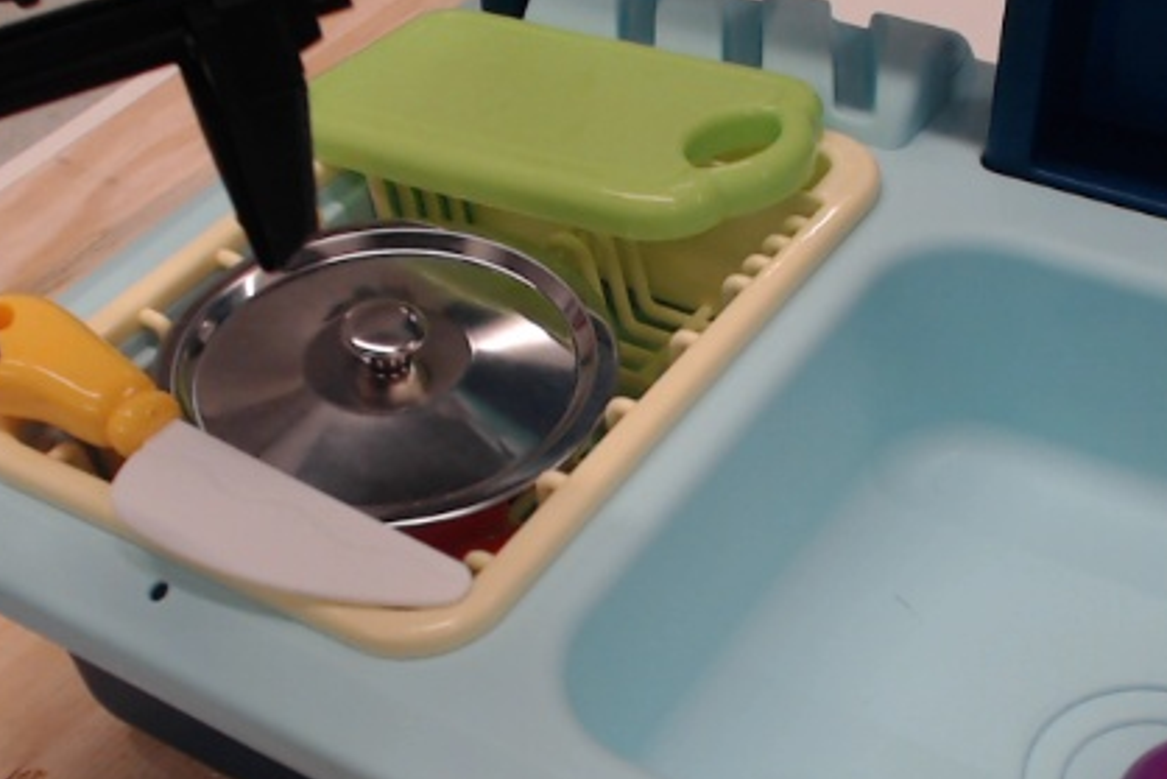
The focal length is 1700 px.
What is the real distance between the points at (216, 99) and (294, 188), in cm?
2.2
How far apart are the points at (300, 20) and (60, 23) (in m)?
0.036
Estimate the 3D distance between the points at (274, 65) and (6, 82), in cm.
4.0
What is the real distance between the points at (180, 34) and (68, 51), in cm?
1.7
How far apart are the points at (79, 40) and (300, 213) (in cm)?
4.4
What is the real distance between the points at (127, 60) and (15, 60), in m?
0.016
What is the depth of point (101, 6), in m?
0.264
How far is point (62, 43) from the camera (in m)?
0.260
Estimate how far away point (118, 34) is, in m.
0.262
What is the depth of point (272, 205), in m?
0.284
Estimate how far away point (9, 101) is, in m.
0.262
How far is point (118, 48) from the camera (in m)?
0.264
